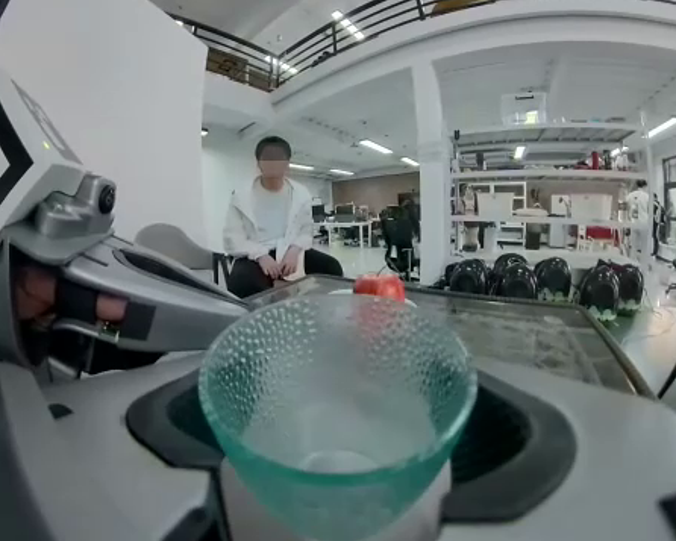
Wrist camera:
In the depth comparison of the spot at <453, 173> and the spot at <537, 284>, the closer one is the spot at <537, 284>.
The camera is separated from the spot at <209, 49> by 2.2 metres.
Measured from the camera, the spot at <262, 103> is 2.9 metres away.
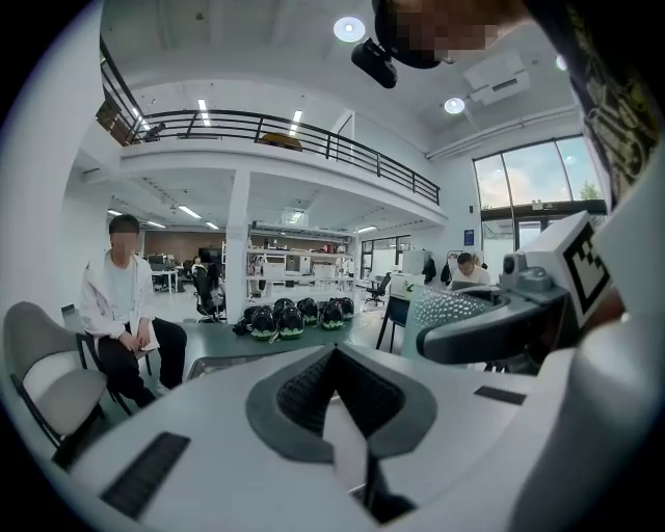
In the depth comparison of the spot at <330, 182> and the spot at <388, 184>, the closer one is the spot at <330, 182>.
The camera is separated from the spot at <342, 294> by 3.1 metres.
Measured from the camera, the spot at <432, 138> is 3.9 metres away.
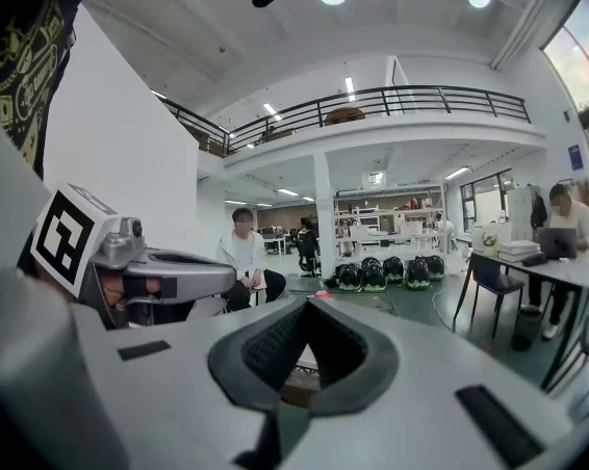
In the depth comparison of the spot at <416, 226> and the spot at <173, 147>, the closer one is the spot at <173, 147>.
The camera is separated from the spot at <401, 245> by 5.9 metres.
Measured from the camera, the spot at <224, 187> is 5.3 metres away.
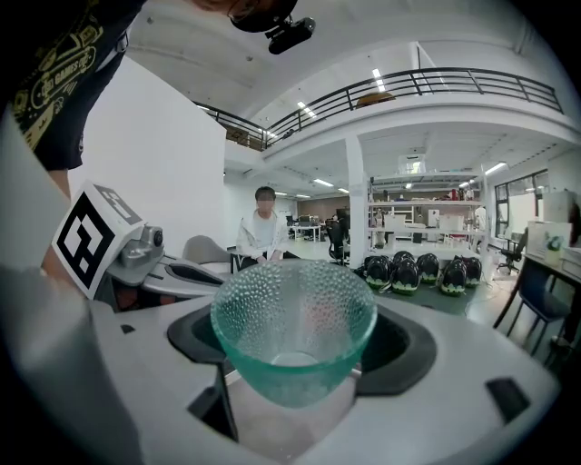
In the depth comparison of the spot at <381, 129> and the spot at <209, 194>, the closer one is the spot at <209, 194>.
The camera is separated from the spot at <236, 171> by 4.3 metres.
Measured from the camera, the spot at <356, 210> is 2.1 metres away.
